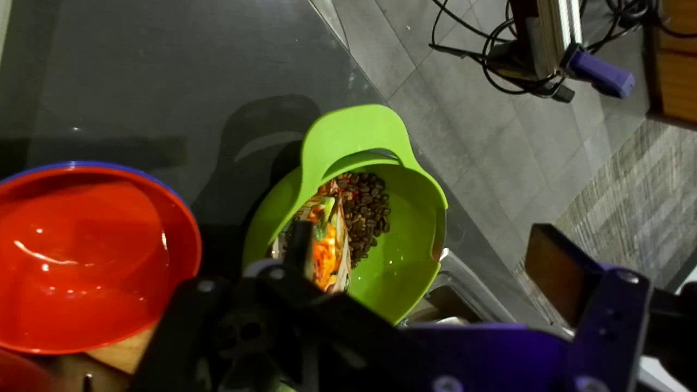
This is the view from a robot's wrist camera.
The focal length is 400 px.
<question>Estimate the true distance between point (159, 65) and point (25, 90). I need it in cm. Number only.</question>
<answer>7.8</answer>
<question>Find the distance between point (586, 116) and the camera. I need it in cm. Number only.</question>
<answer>221.5</answer>
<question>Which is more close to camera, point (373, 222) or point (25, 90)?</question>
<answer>point (25, 90)</answer>
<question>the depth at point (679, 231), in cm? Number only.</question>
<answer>391.1</answer>
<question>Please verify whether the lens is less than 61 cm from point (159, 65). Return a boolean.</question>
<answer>True</answer>
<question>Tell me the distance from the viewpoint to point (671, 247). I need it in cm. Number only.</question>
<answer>399.4</answer>
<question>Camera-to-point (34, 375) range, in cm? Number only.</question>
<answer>25.9</answer>
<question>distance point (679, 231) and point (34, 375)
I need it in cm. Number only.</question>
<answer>501.3</answer>
